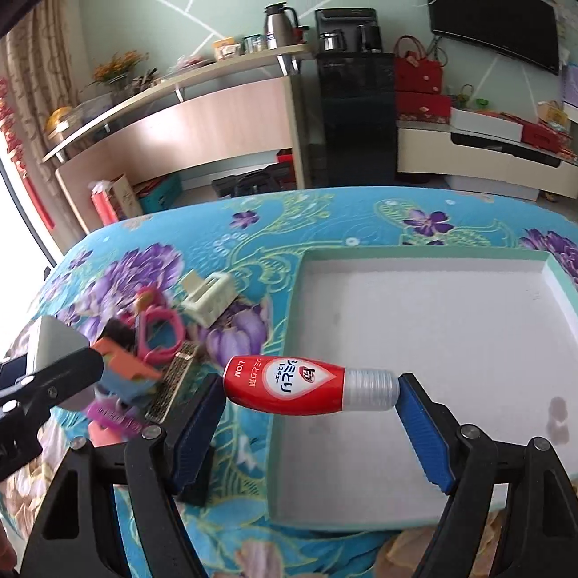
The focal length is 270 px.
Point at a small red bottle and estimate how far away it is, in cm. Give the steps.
Position in the image: (285, 386)
Edge pixels: (308, 415), (313, 360)
Apparent span = sqrt((313 - 308)^2 + (415 - 360)^2) = 55 px
Physical span ≈ 2.2 cm
Distance from the camera = focal length * physical span / apparent span = 270 * 2.2 / 55 = 10.8 cm
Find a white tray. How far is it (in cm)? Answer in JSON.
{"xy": [495, 332], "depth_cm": 20.3}
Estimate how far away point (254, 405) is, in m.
0.102
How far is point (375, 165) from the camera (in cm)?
112.3
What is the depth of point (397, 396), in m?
0.099
